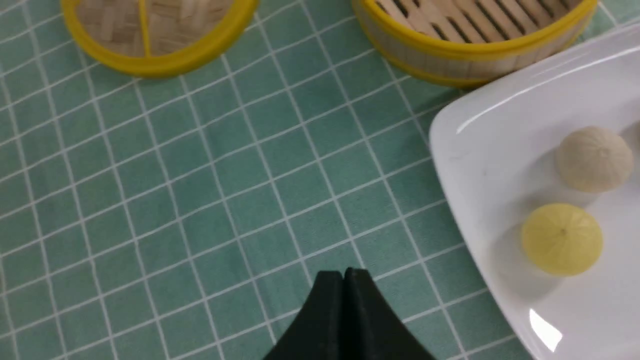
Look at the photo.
* **the plate near (480, 150)-the yellow bun near (562, 239) closer to camera:** The yellow bun
* **the spot at pixel (626, 170) distance to camera:** 33 centimeters
* **measured distance the spot at pixel (415, 69) to the spot at pixel (415, 209):** 12 centimeters
